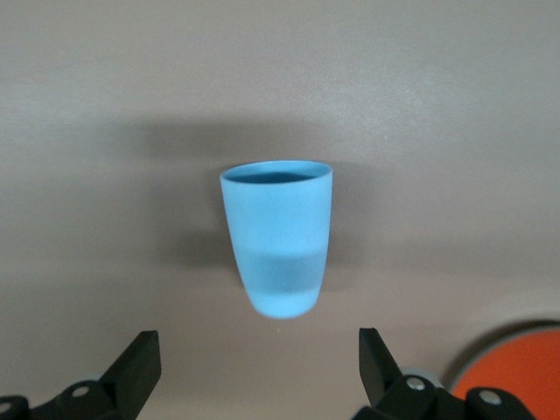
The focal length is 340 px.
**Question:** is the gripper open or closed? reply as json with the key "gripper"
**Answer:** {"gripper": "open"}

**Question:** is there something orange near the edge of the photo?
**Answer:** yes, at the lower right

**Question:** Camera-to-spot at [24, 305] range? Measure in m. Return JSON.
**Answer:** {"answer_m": 0.316}

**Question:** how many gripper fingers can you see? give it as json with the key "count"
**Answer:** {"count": 2}

